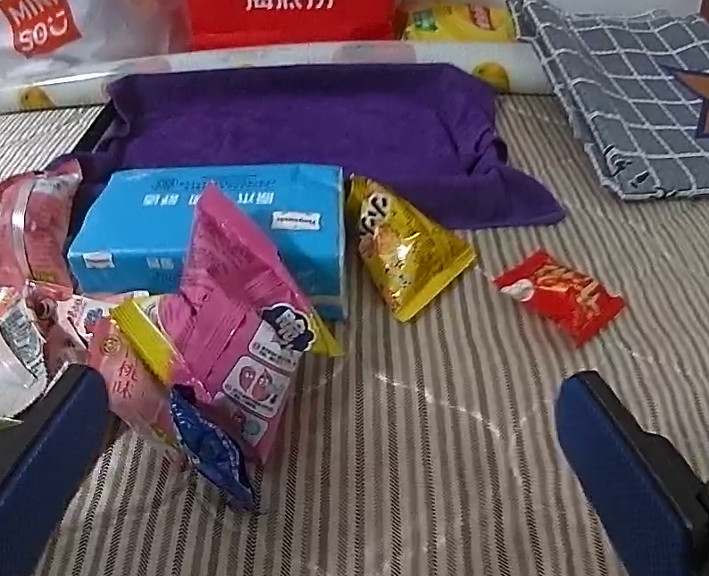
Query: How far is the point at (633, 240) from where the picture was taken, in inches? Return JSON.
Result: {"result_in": 14.4}
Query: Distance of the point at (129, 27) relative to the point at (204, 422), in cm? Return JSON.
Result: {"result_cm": 48.2}
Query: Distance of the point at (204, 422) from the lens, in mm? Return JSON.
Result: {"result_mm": 209}
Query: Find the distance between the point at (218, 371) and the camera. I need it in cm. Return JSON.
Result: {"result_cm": 23.2}
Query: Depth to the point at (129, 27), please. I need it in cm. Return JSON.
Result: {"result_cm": 50.8}
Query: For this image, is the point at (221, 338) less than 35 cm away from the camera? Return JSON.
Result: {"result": true}
